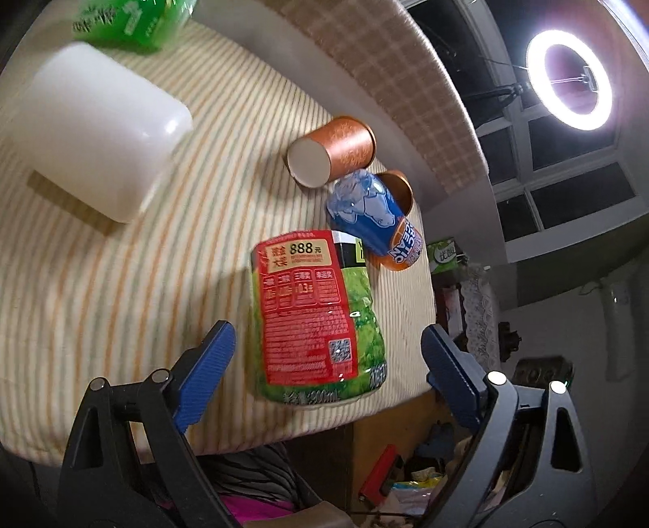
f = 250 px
Input: Depth reading at the surface at (x=278, y=127)? [cm]
Output: 24.5
Input: Which is closer to the camera if you compare the surface at (x=518, y=308) and the surface at (x=336, y=53)?
Output: surface at (x=336, y=53)
Input: Would you say the surface at (x=367, y=105) is behind the surface at (x=172, y=252), depth-wise, from the camera's view? Yes or no?
Output: Yes
Input: What distance is the surface at (x=162, y=258) from the camera at? [cm]
Output: 13.1
